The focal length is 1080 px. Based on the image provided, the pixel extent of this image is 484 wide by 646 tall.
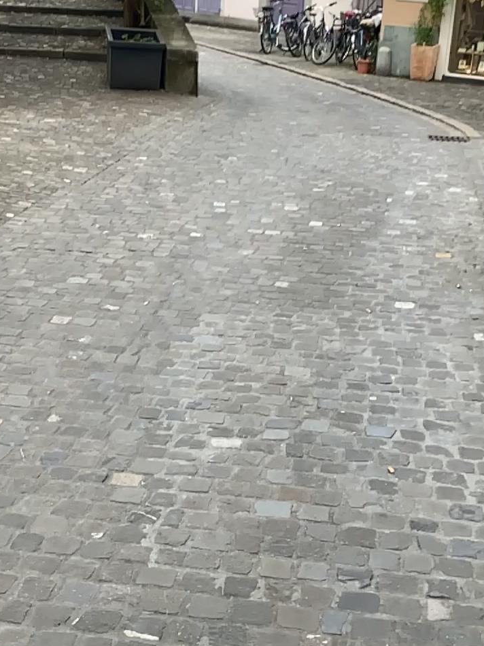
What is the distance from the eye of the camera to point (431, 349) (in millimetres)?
4453

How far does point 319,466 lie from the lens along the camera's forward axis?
3473 mm

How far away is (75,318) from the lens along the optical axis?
4.63 meters

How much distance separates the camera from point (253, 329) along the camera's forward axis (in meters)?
4.60

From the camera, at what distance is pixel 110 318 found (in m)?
4.65

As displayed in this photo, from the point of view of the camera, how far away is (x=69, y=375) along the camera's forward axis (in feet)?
13.5

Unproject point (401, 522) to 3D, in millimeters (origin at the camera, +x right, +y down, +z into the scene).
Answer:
(457, 573, 3148)

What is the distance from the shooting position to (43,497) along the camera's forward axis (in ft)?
10.5

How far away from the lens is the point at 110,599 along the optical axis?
271 cm

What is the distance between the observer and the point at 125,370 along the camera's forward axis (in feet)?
13.7

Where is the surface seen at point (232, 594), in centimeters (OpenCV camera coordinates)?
(-2, 68, 276)
